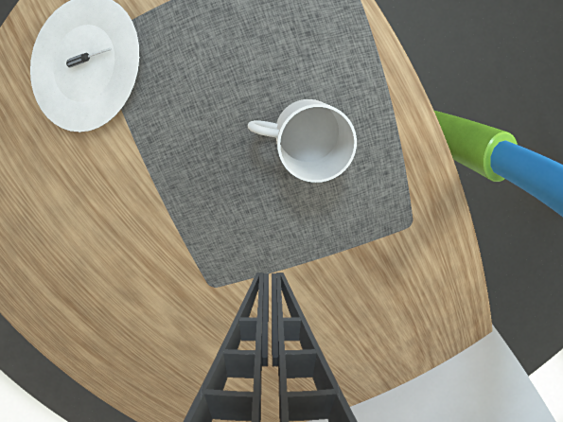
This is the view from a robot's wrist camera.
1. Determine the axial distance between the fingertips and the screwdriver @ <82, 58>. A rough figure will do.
29cm
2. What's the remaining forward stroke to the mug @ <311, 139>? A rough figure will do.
30cm
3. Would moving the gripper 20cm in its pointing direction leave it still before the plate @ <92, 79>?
yes
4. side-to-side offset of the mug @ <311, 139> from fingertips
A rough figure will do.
right by 6cm
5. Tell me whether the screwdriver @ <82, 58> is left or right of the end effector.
left
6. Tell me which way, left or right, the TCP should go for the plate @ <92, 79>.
left
